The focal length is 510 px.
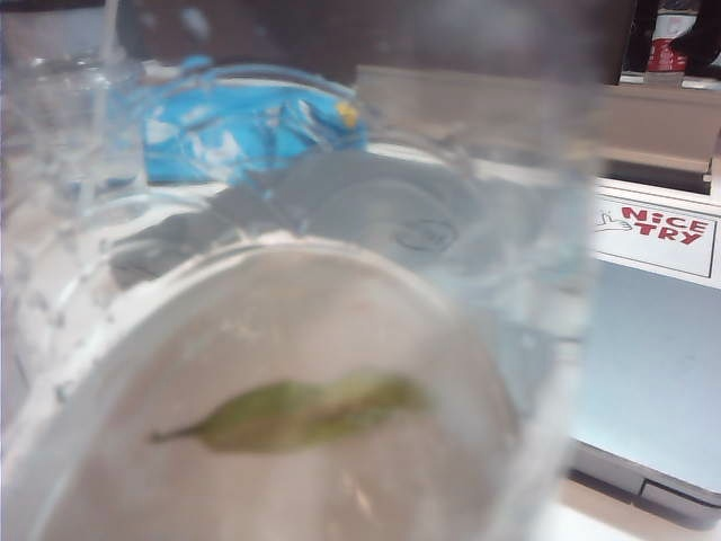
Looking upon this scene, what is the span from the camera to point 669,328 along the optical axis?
0.230 metres

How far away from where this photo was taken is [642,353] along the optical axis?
217 millimetres

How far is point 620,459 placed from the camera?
175 millimetres

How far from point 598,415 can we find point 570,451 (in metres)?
0.018

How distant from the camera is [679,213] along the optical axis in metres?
0.328

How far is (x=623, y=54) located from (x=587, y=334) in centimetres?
37.7

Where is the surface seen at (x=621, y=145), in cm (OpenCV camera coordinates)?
(24.0, -11.6, 48.7)

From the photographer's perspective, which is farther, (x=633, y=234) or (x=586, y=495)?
(x=633, y=234)

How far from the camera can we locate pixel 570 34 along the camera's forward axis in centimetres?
49.2

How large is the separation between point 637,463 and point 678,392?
43 mm

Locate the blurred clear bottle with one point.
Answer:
(282,395)

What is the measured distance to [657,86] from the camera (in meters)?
0.463

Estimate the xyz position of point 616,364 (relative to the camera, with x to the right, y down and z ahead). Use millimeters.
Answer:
(103, 39, 212)

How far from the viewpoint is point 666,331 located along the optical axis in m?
0.228

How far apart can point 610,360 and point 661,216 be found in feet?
0.509

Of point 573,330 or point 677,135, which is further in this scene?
point 677,135

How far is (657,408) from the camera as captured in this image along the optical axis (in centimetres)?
19.2

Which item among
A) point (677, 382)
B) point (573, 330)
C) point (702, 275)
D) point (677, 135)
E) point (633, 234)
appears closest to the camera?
point (677, 382)
